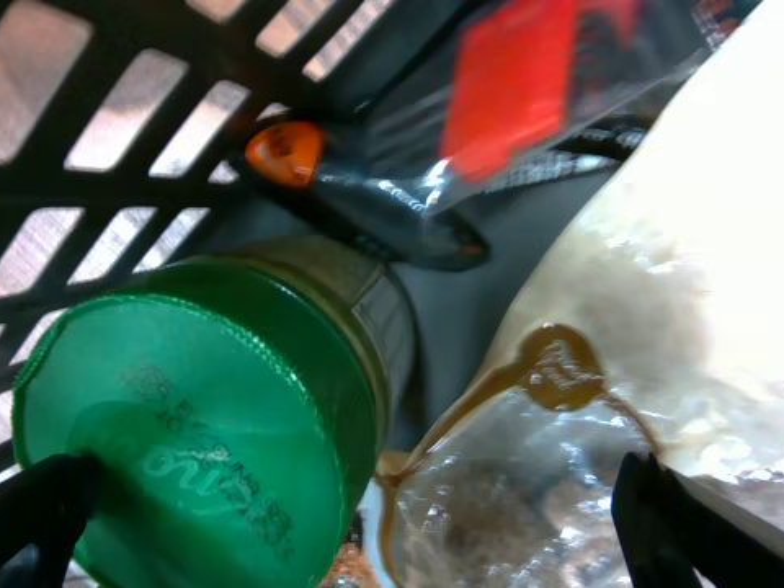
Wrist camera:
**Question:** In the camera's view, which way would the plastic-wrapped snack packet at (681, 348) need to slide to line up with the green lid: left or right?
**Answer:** Left

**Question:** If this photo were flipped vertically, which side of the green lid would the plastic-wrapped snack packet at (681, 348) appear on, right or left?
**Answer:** Right

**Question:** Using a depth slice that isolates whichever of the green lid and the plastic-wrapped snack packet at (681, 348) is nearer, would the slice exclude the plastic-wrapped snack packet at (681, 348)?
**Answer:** Yes

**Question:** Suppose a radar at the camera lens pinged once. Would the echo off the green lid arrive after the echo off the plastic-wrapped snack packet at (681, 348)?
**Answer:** No

